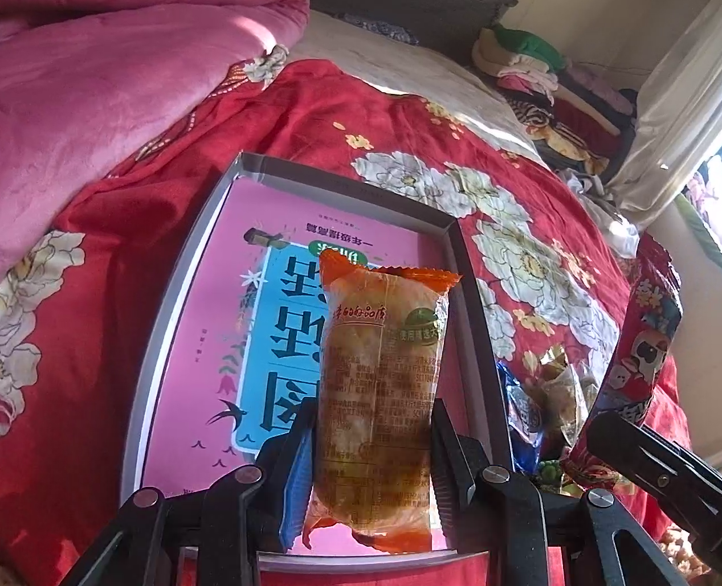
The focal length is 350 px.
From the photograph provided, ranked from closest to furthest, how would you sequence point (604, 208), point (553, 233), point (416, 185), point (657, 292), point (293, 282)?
point (657, 292)
point (293, 282)
point (416, 185)
point (553, 233)
point (604, 208)

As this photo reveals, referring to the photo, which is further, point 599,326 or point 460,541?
point 599,326

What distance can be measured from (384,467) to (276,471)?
0.112 feet

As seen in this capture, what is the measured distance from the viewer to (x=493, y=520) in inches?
2.52

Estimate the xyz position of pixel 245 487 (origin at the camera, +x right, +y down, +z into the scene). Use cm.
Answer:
(-2.8, 4.6, 7.1)

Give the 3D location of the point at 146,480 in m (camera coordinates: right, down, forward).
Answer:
(-0.117, 0.097, 0.143)

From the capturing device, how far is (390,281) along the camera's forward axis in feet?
0.373

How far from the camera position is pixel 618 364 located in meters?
0.111

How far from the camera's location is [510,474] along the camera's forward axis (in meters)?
0.073

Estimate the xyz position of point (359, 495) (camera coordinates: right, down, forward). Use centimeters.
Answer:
(-0.1, 6.1, 9.3)

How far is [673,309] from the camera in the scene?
0.318 ft

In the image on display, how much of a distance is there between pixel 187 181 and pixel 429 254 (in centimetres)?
23.2

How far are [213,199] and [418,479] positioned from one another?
0.237 meters

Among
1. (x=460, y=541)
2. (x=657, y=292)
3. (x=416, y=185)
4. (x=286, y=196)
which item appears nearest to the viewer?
(x=460, y=541)

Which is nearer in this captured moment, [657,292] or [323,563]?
[657,292]

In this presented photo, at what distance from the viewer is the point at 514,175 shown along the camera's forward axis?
603mm

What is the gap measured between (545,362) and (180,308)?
0.294 metres

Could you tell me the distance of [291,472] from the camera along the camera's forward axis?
3.10 inches

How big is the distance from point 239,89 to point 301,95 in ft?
0.305

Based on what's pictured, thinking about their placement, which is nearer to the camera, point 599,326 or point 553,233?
point 599,326

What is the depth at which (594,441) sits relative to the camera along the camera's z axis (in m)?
0.103

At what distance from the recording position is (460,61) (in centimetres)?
165.3

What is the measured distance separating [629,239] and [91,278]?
1.675 metres
